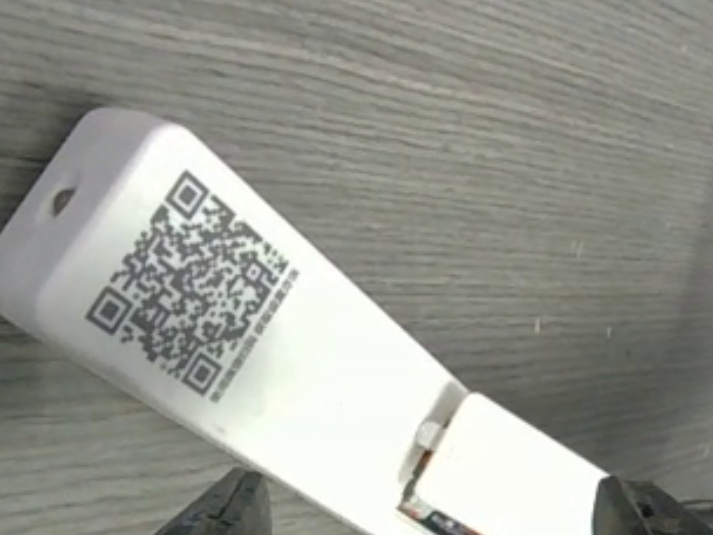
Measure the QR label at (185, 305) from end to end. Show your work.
True size ≈ 2.5 cm
Opposite edges: (149, 360), (242, 221)
Apparent size = √((242 − 149)² + (360 − 221)²) = 167 px
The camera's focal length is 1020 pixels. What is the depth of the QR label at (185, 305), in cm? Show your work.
Distance from the camera = focal length × true size ÷ apparent size = 1020 × 2.5 ÷ 167 = 15.3 cm
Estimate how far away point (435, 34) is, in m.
0.200
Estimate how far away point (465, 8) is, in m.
0.204
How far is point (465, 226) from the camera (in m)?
0.224
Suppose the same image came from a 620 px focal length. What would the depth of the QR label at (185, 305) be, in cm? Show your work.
Distance from the camera = focal length × true size ÷ apparent size = 620 × 2.5 ÷ 167 = 9.3 cm
